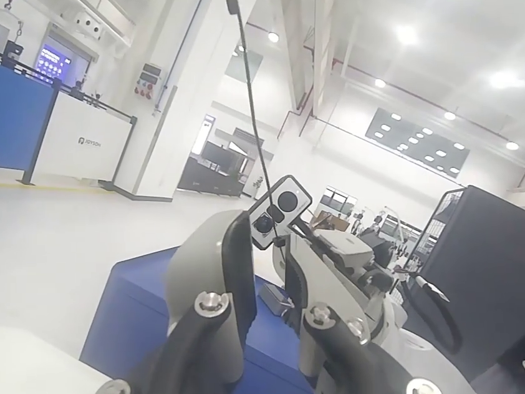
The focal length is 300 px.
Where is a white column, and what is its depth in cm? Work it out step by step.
Location: (156, 157)
Endpoints: (158, 36), (228, 61)
Size in pixels = sqrt((228 - 158)**2 + (61 - 36)**2) = 74 px
Actual size ~ 102.8 cm
Distance from the camera = focal length * actual size / size in pixels = 300 * 102.8 / 74 = 416.8 cm
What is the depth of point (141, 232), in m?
3.17
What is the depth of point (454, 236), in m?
1.78
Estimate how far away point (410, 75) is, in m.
6.20
